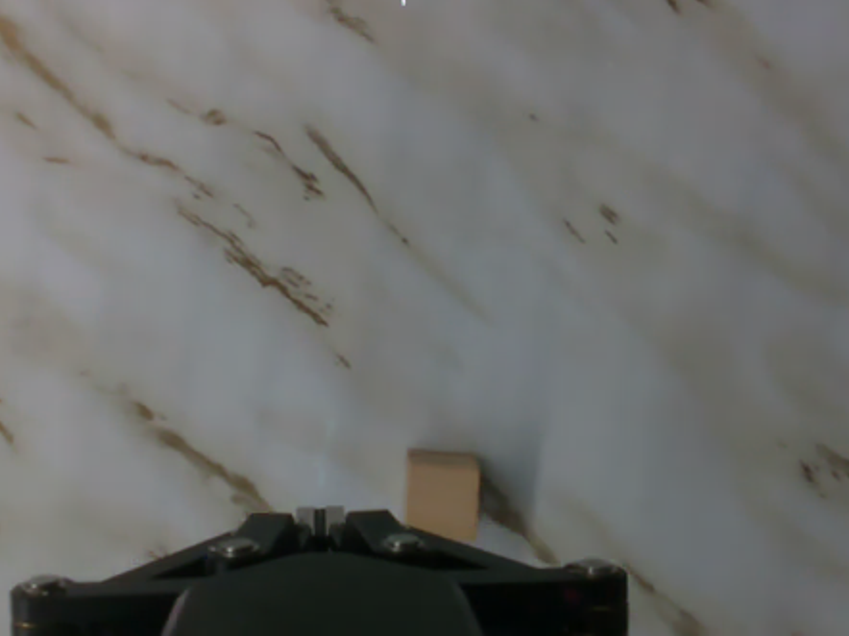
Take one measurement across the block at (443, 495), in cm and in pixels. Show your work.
Actual size ~ 2.9 cm
Opposite edges: (408, 494), (479, 497)
Size in the image = sqrt((479 - 408)**2 + (497 - 494)**2) = 71 px
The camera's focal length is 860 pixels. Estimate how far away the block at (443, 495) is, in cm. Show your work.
Depth = focal length * actual size / size in the image = 860 * 2.9 / 71 = 35.1 cm
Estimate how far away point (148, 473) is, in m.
0.398
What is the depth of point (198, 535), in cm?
39.6
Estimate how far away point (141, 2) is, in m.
0.401
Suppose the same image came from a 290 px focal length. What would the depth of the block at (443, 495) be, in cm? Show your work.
Depth = focal length * actual size / size in the image = 290 * 2.9 / 71 = 11.8 cm
